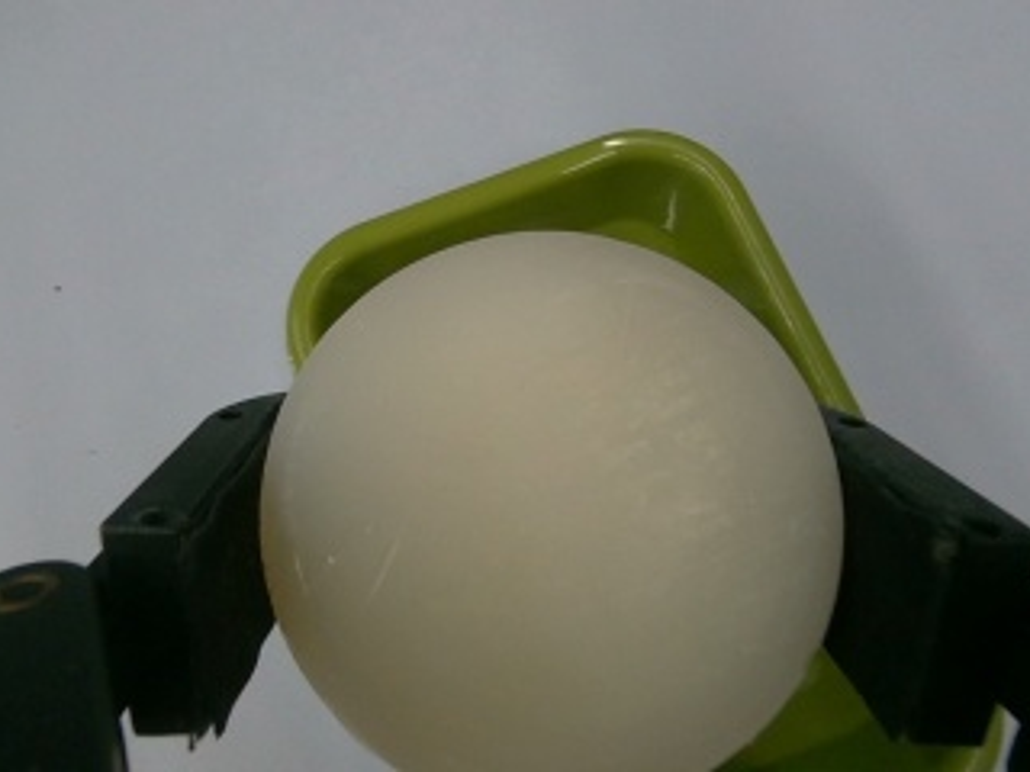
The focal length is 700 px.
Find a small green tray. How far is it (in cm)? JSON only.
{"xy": [638, 184], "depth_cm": 14.2}
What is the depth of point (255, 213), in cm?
18.3
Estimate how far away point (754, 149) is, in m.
0.17
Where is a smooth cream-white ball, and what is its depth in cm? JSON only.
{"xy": [552, 529], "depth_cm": 7.0}
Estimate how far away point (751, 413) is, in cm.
7.4
